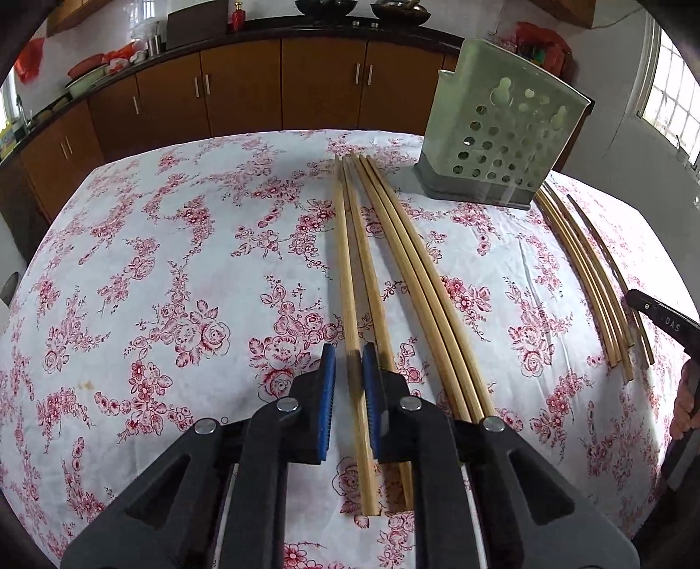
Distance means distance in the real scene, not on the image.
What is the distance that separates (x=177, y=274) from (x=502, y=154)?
258 mm

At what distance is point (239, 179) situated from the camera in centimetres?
20.6

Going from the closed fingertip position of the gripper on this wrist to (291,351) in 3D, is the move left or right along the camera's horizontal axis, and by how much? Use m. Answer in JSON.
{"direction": "left", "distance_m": 0.028}

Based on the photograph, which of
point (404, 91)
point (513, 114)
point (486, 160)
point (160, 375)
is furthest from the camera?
point (404, 91)

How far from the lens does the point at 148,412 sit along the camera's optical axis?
96 millimetres

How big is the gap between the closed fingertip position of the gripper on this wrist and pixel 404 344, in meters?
0.03

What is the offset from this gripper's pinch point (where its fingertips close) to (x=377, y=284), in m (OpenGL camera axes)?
(0.016, 0.035, -0.024)

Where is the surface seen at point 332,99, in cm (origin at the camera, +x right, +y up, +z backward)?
(-7.8, 86.1, -104.1)

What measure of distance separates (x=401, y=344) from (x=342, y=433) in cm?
5.4

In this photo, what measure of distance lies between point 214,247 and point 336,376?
114 mm

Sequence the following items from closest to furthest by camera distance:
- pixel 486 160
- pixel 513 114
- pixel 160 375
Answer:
pixel 160 375
pixel 513 114
pixel 486 160

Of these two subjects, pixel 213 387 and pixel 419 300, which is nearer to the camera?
pixel 213 387

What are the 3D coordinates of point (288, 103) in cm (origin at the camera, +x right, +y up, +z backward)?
(-28.1, 84.3, -102.9)

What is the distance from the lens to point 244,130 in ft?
3.62

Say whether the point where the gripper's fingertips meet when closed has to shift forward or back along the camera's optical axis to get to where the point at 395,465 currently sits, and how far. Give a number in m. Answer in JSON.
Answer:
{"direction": "back", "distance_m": 0.031}

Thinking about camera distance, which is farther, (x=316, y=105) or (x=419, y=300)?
(x=316, y=105)

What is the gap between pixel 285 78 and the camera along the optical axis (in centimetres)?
92.0

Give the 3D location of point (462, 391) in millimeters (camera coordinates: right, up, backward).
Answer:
(56, -54, -119)

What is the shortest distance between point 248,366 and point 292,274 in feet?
0.20

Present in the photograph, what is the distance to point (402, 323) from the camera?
0.14m

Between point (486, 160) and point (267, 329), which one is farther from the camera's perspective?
point (486, 160)

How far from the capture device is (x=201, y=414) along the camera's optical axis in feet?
0.34

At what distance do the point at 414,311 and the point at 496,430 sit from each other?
0.09m

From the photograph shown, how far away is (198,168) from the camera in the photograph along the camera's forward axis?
21.5cm

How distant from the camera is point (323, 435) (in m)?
0.07

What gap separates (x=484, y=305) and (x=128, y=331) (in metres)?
0.22

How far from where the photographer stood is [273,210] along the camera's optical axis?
186 millimetres
